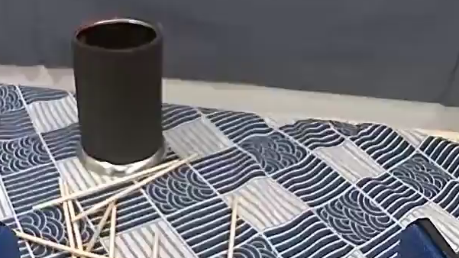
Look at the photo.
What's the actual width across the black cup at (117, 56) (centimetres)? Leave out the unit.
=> 9.8
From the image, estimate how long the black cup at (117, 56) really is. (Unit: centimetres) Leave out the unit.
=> 18.5
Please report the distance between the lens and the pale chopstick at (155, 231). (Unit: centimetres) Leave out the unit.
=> 48.2
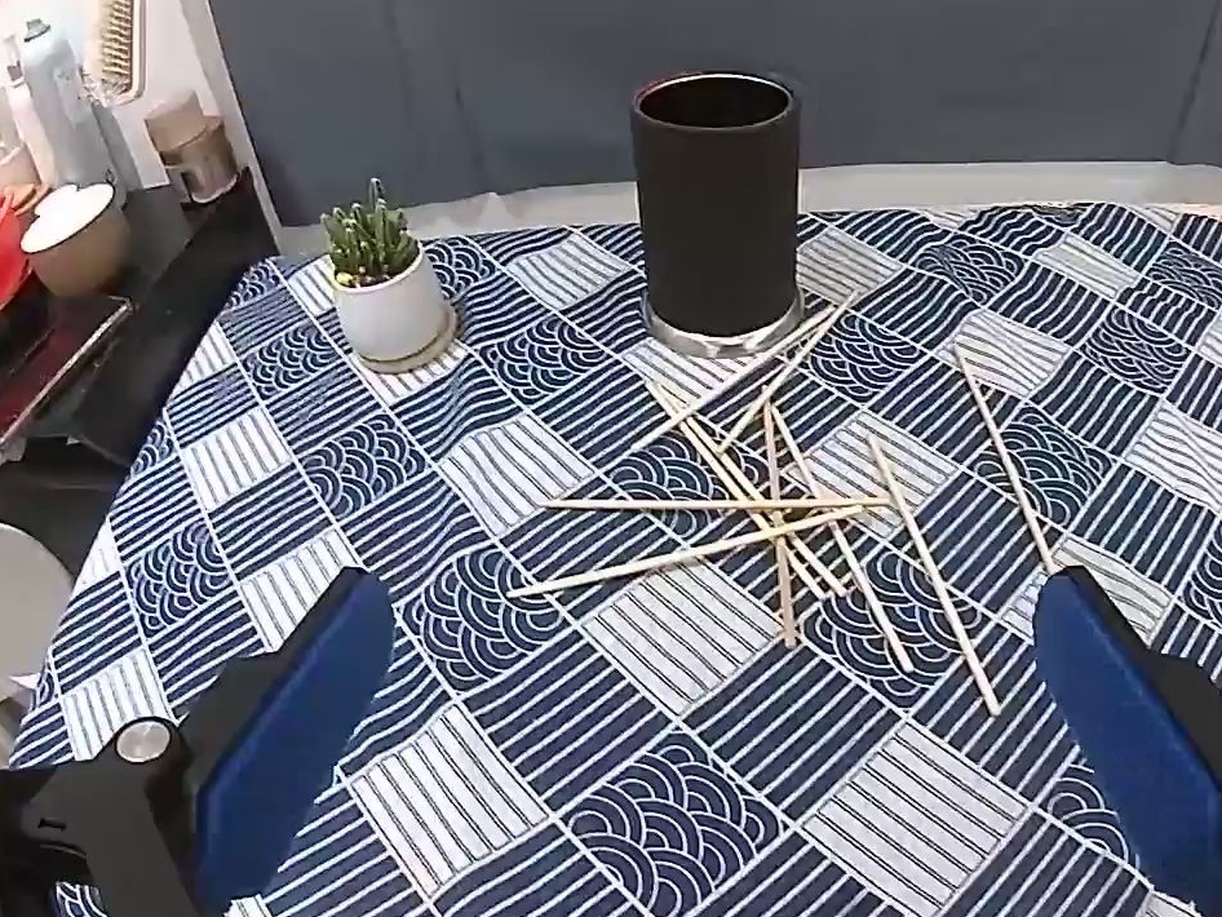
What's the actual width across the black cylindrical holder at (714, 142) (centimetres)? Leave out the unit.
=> 9.9
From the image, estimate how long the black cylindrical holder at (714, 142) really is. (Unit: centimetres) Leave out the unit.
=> 19.3
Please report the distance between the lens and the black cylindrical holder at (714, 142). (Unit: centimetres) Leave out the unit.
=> 44.6
